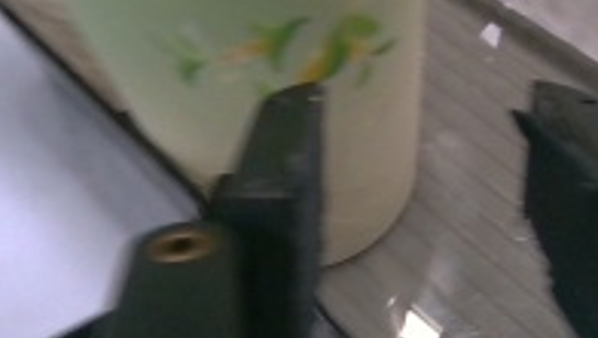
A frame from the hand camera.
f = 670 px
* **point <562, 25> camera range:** 25 cm
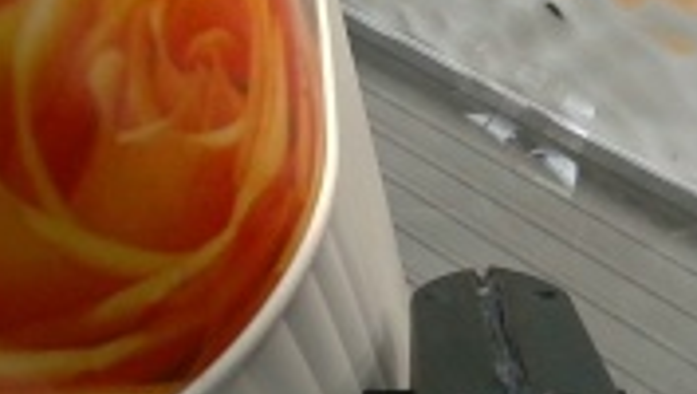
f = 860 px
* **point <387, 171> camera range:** 22 cm
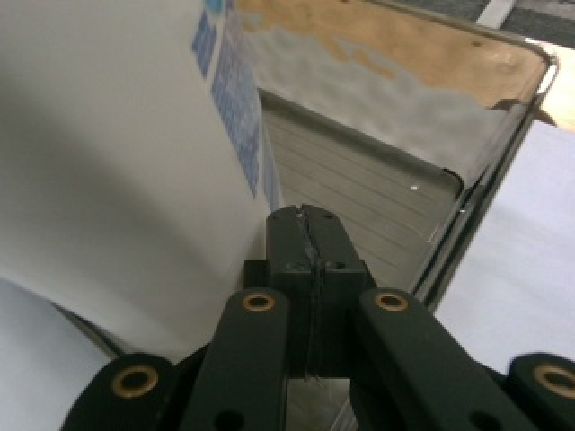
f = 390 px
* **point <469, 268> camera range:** 17 cm
